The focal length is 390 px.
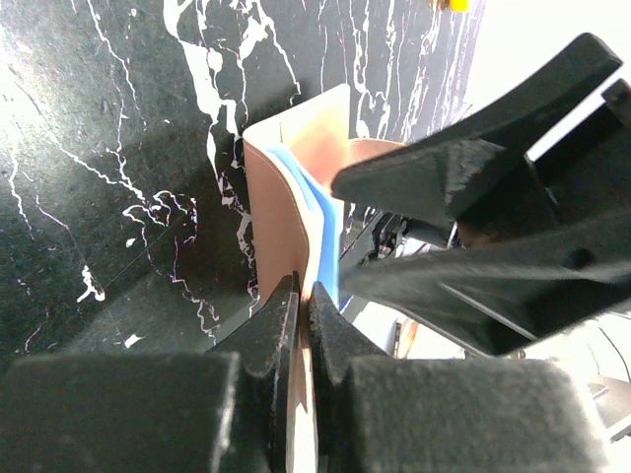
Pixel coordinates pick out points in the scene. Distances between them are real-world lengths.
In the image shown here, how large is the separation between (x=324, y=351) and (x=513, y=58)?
2.130 feet

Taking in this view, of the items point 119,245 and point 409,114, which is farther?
point 409,114

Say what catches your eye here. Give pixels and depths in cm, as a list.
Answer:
- card holder [296, 197]: 12.7 cm

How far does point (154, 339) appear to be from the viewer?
0.164 metres

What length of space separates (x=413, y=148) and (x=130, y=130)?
0.116 meters

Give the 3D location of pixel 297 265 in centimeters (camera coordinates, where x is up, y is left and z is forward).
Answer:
(-0.9, 0.4, 13.4)

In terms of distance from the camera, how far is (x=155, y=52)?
12.1 cm

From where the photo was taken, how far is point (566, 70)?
0.155 meters

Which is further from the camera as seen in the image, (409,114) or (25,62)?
(409,114)

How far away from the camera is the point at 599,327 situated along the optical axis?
0.733 m

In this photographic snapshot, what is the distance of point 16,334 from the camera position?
111mm

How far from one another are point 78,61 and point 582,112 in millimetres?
200

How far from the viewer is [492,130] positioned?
0.163 meters

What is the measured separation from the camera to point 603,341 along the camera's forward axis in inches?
29.60

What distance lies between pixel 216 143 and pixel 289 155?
0.033 meters

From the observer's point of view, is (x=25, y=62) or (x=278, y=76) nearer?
(x=25, y=62)

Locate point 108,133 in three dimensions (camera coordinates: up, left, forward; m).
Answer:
(0.032, 0.061, 0.116)

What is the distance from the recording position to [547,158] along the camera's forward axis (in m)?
0.177
